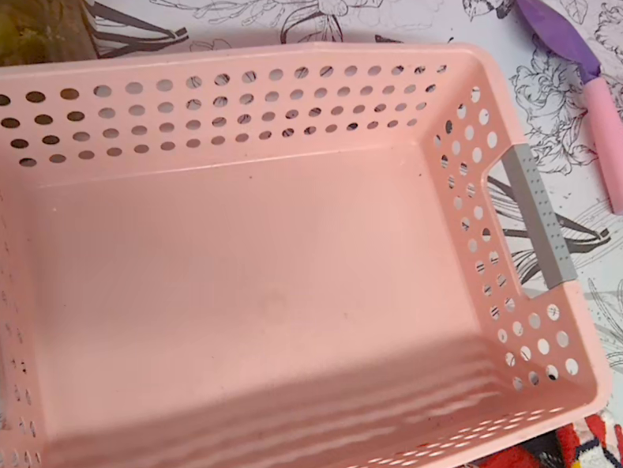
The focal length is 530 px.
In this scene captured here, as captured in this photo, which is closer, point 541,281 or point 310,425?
point 310,425

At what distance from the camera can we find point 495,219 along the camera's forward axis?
1.071ft

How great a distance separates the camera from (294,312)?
0.32 m

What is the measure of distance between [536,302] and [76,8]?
0.29 meters

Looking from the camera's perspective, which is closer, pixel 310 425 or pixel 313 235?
pixel 310 425

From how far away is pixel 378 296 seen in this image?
33.7cm

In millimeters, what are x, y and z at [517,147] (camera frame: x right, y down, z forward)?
(118, -44, 307)

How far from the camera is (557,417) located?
25.0 cm

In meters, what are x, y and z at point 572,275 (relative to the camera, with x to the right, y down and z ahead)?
(0.142, 0.022, 0.282)

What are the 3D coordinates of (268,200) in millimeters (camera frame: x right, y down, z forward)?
(-27, -17, 346)

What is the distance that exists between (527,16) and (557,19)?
0.086ft

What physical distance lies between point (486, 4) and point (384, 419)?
344 mm

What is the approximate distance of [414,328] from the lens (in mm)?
334

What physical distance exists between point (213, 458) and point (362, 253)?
0.490ft

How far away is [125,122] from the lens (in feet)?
0.98

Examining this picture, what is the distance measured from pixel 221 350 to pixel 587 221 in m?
0.30

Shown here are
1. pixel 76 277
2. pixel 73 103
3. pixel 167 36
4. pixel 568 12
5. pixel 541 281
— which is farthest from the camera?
pixel 568 12

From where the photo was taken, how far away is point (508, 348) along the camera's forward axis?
32.0 centimetres

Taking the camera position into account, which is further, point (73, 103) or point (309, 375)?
point (309, 375)

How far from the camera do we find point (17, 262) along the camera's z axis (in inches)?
11.70

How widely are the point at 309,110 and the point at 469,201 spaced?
4.52 inches

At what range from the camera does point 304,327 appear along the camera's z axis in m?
0.32

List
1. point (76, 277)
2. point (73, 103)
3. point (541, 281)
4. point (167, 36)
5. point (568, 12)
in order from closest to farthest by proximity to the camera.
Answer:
point (73, 103), point (76, 277), point (541, 281), point (167, 36), point (568, 12)
